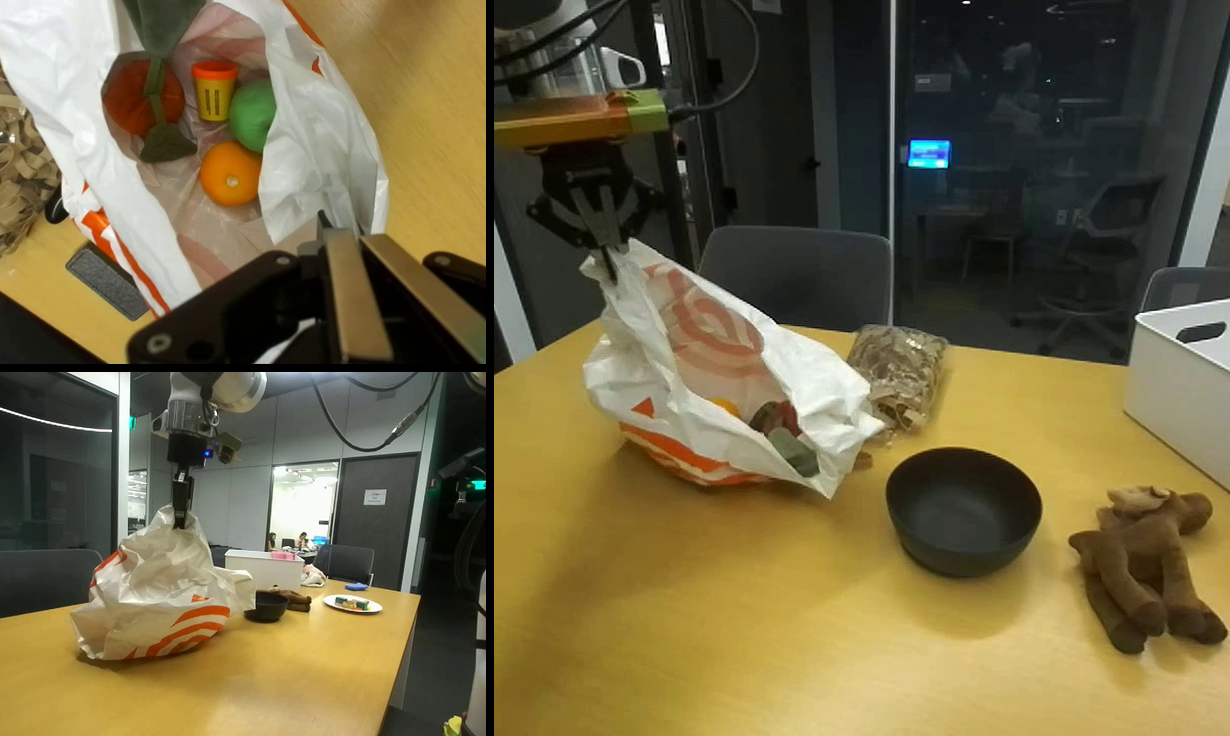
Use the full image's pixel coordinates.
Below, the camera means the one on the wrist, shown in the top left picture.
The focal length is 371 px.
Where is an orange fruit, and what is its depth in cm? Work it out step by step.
Position in the image: (231, 174)
Edge pixels: (225, 206), (234, 141)
Apparent span = √((234 - 225)² + (206 - 141)²) = 66 px
Actual span ≈ 7.3 cm
Distance from the camera = focal length · actual span / apparent span = 371 · 7.3 / 66 = 41.0 cm
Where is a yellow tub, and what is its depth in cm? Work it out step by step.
Position in the image: (214, 98)
Edge pixels: (211, 121), (214, 61)
Apparent span = √((214 - 211)² + (121 - 61)²) = 60 px
Actual span ≈ 6.3 cm
Distance from the camera = focal length · actual span / apparent span = 371 · 6.3 / 60 = 39.0 cm
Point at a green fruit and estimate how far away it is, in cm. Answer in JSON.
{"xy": [251, 115], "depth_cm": 36.6}
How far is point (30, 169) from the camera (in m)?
0.425
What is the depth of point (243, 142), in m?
0.398
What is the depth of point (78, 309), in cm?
58.2
